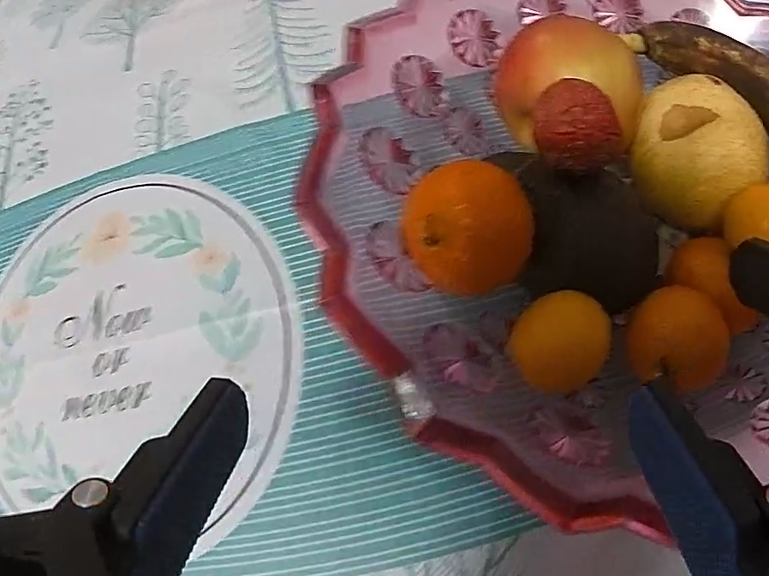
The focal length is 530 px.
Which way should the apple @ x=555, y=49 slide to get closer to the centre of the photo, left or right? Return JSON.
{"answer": "left"}

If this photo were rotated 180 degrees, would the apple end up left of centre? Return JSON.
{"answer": "yes"}

